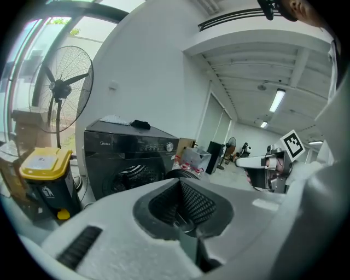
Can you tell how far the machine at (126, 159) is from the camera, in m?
The machine at (126, 159) sits about 0.40 m away.
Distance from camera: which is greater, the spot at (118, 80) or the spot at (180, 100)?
The spot at (180, 100).
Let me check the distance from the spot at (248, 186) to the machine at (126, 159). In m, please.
3.44 m
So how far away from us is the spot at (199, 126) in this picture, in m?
Its depth is about 2.13 m.
